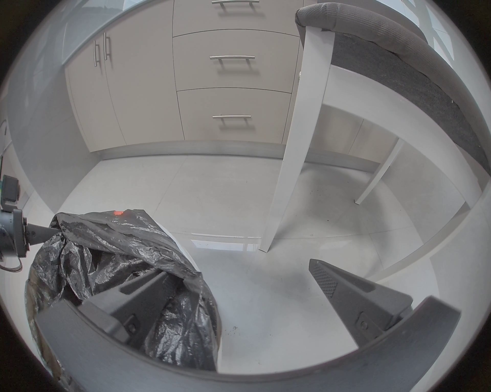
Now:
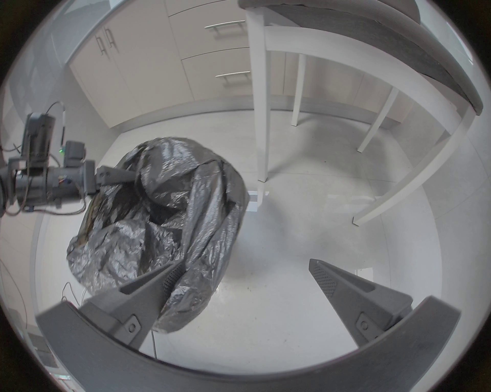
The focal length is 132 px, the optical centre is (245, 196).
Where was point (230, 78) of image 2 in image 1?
[227, 121]
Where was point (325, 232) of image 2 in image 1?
hidden
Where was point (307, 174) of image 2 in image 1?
[312, 239]
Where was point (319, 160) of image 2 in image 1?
[322, 220]
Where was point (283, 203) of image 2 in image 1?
[289, 277]
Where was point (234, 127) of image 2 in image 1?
[227, 176]
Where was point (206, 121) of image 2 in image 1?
[195, 165]
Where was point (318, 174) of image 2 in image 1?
[323, 237]
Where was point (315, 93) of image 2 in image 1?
[314, 143]
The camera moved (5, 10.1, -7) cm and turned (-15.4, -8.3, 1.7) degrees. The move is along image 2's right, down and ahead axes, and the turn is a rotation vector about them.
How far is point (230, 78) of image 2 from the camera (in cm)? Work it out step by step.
In image 1: (227, 121)
Lens distortion: too large to triangulate
Depth: about 48.0 cm
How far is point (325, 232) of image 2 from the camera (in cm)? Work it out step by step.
In image 1: hidden, so can't triangulate
Depth: about 33.8 cm
